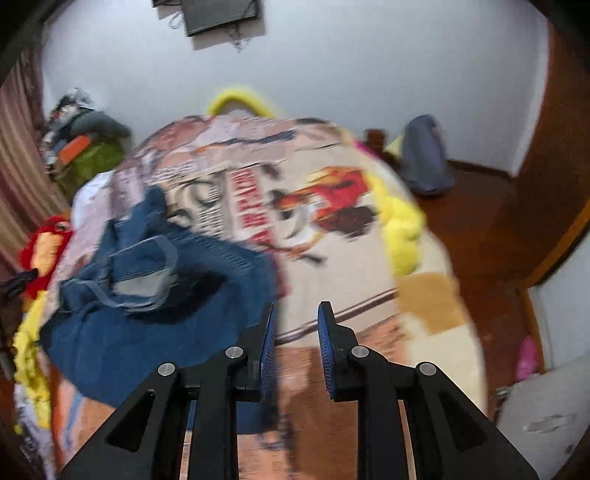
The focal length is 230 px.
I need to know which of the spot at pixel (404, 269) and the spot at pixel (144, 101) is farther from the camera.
Comparing the spot at pixel (404, 269) with the spot at pixel (144, 101), the object at greater depth is the spot at pixel (144, 101).
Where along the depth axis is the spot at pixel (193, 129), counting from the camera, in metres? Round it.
Measured from the camera, the spot at pixel (193, 129) is 0.51 meters away.
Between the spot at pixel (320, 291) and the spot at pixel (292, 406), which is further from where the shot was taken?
Given the spot at pixel (292, 406) and the spot at pixel (320, 291), the farther one from the lens is the spot at pixel (320, 291).
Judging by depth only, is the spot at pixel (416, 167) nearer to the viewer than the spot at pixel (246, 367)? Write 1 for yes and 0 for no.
0
